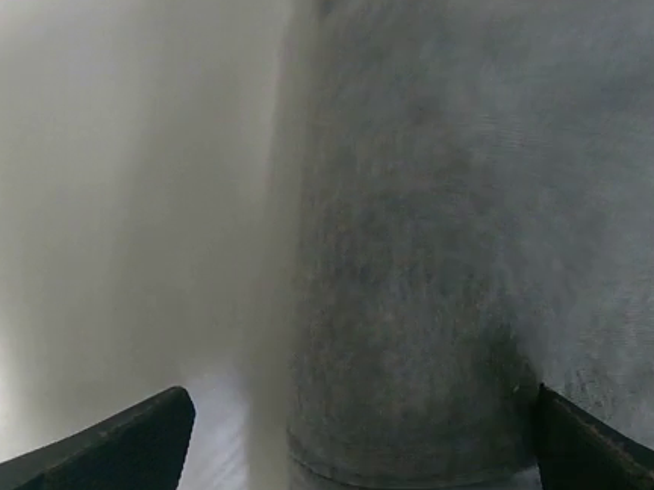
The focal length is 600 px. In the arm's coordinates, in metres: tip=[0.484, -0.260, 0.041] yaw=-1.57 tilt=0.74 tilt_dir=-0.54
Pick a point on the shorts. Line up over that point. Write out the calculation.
Shorts: pixel (535, 238)
Spot straight below the gripper: (358, 400)
Offset right in the image ≈ 0.042 m
Offset up in the image ≈ 0.040 m
Image right, in the arm's axes = (cos(yaw), sin(yaw)) = (cos(-1.57), sin(-1.57)) = (0.001, -1.000)
Image up, in the arm's axes = (-sin(yaw), cos(yaw)) = (1.000, 0.001)
Move = offset right × image right + offset up × image up = 0.042 × (0.001, -1.000) + 0.040 × (1.000, 0.001) = (0.040, -0.042) m
New position = tip + move = (0.484, -0.260) + (0.040, -0.042) = (0.524, -0.302) m
Length of the move = √(0.040² + (-0.042)²) = 0.058 m
Lined up before moving (within 0.02 m)? 0.058 ≥ 0.02, so no
